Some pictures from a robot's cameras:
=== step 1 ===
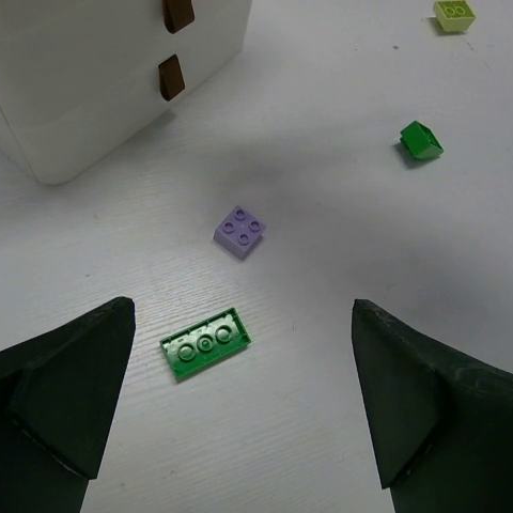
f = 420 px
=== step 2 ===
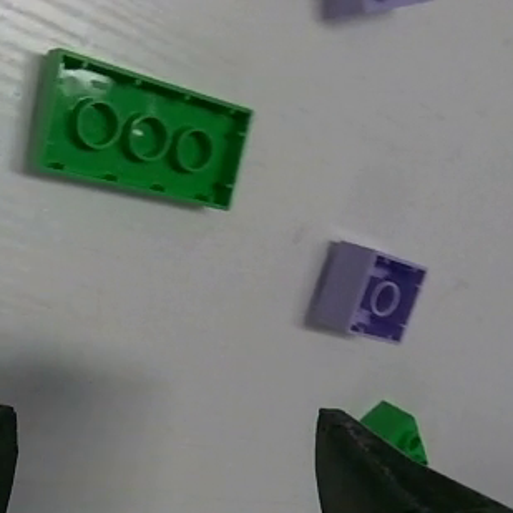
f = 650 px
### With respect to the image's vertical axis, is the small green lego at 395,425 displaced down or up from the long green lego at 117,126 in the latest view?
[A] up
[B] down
B

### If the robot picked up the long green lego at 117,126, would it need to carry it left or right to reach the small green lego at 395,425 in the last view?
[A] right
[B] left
A

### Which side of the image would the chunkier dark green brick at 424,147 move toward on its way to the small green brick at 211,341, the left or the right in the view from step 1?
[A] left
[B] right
A

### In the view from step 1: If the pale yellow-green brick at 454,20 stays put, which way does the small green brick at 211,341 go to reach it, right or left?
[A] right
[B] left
A

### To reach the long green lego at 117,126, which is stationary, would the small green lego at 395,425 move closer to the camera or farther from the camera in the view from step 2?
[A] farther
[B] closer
B

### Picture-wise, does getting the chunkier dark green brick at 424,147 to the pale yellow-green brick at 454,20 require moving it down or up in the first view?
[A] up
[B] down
A

